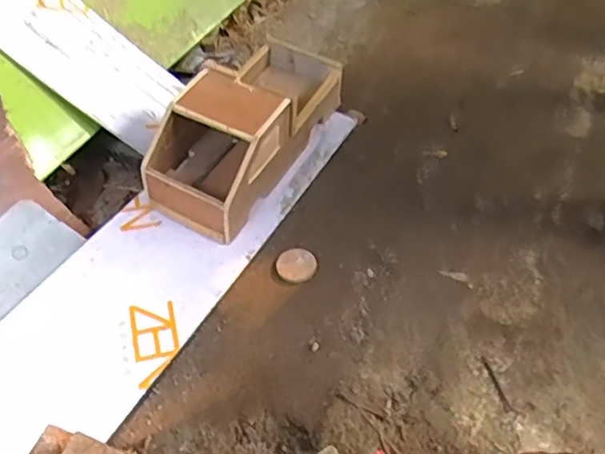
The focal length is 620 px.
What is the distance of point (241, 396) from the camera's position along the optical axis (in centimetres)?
83.8

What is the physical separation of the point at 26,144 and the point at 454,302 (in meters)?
0.730

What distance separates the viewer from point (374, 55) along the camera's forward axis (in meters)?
1.313

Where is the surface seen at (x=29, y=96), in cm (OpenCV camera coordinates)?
(-45.0, -21.6, 101.4)

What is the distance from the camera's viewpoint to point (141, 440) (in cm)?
80.1

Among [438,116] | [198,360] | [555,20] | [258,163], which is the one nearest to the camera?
[198,360]

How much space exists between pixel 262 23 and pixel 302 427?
0.955 m

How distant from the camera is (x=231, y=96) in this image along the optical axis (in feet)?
3.196

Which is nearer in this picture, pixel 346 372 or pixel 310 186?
pixel 346 372

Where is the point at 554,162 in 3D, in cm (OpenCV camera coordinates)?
(46.3, -11.8, 113.2)

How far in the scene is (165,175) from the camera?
96.7 cm

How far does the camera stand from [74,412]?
0.802 metres

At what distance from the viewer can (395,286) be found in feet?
3.089

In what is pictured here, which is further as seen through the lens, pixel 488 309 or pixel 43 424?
pixel 488 309

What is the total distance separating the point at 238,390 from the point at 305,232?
28.5 centimetres

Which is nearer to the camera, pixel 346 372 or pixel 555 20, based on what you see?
pixel 346 372

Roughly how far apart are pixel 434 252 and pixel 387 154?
23.8 centimetres

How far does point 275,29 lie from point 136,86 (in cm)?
41.9

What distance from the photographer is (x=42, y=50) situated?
3.375ft

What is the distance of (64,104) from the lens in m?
1.040

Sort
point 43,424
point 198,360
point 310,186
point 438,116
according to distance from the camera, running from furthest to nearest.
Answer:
point 438,116 > point 310,186 > point 198,360 > point 43,424

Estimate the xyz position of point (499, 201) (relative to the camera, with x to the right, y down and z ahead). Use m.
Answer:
(0.333, -0.044, 1.040)

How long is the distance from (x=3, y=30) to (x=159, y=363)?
0.595 metres
